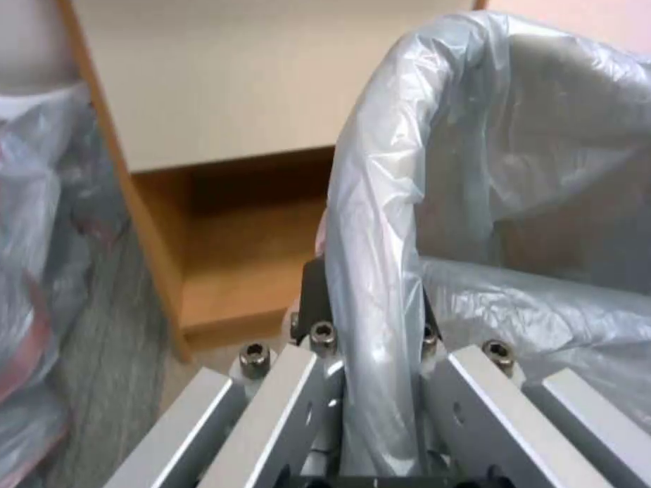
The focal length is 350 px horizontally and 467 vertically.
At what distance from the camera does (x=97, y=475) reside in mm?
450

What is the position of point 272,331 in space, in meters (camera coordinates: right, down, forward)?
(-0.085, 0.104, 0.548)

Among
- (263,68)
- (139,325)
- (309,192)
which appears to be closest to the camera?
(263,68)

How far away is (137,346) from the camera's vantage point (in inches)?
22.00

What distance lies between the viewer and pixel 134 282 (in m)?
0.635

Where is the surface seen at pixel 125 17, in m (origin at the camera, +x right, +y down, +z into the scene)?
(-0.167, -0.143, 0.285)

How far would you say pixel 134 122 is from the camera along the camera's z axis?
1.085 ft

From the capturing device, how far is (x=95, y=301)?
0.606m

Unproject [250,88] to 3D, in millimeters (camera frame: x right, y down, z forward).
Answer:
(-74, -116, 340)

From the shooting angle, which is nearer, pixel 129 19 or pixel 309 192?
pixel 129 19

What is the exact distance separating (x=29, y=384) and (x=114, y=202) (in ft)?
1.161

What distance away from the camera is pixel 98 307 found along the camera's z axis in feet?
1.961

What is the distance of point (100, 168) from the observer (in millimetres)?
669

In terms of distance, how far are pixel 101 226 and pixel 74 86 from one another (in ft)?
1.177

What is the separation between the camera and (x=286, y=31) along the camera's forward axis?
12.61 inches

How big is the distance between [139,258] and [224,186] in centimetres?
19.4

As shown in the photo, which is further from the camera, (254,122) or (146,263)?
(146,263)

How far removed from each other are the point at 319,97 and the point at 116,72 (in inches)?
7.47

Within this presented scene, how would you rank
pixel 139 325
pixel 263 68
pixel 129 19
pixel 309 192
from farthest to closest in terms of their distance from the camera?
pixel 309 192 → pixel 139 325 → pixel 263 68 → pixel 129 19

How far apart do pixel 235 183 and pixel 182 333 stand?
0.912 feet

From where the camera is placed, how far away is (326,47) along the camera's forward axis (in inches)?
13.24

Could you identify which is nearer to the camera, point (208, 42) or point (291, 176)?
point (208, 42)

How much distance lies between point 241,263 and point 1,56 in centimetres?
69.3
